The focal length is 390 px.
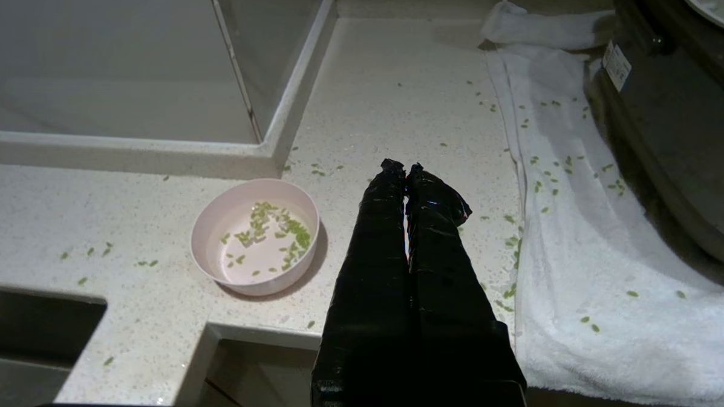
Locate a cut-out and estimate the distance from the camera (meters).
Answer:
(35,327), 0.463 meters

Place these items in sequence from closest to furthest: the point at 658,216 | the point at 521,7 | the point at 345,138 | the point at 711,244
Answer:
the point at 711,244 → the point at 658,216 → the point at 345,138 → the point at 521,7

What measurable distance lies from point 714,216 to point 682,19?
0.172 meters

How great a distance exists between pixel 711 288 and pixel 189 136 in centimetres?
53.5

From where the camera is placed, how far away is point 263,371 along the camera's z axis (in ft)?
1.402

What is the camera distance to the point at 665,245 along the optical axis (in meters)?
0.378

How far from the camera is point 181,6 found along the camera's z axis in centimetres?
33.4

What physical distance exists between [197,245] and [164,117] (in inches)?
6.26

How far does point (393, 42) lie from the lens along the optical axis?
66.4 cm

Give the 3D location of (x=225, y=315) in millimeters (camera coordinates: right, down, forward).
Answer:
(-124, 102, 357)

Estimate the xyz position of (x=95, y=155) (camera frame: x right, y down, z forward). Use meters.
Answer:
(-0.317, -0.057, 0.469)

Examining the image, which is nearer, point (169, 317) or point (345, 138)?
point (169, 317)

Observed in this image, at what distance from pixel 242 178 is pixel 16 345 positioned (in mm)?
393

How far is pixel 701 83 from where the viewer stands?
313mm

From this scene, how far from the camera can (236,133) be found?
43.4 cm

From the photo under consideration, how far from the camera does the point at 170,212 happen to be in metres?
0.438

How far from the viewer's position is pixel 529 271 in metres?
0.368

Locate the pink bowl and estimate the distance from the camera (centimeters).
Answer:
(209, 227), 38.5 centimeters

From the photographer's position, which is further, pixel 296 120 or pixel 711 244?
pixel 296 120
